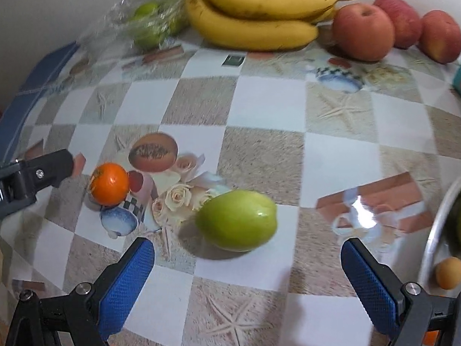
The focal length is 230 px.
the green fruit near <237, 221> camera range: 0.130 m
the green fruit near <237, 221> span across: 0.051 m
